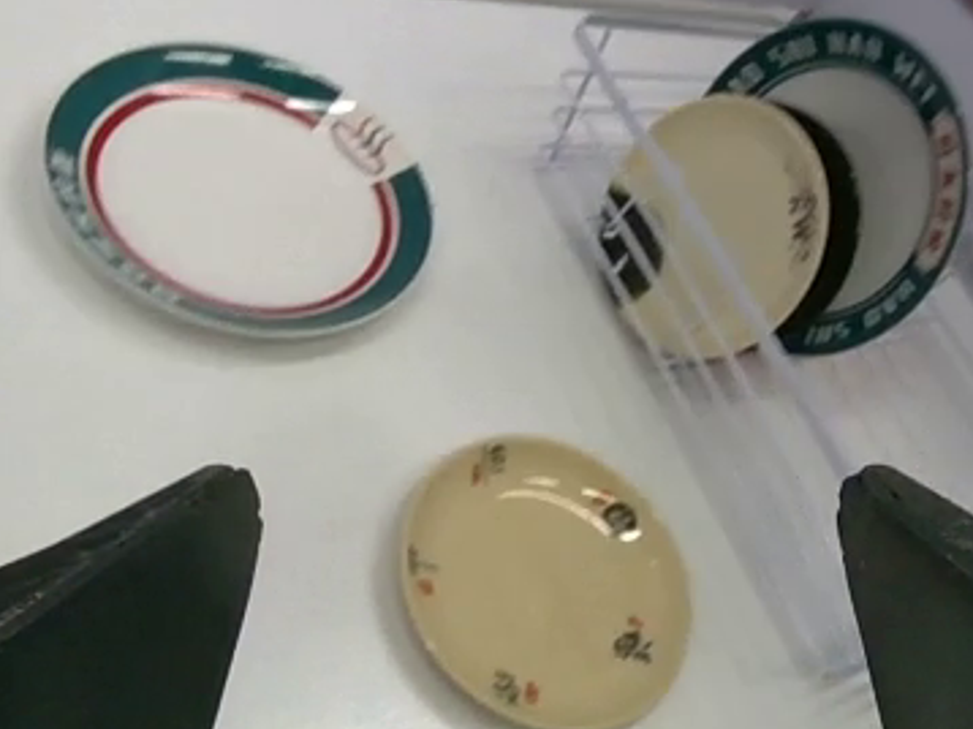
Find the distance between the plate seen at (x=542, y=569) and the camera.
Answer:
20.4 inches.
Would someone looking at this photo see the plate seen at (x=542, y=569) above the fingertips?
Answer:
No.
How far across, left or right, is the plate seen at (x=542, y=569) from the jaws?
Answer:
0.6 inches to the left.
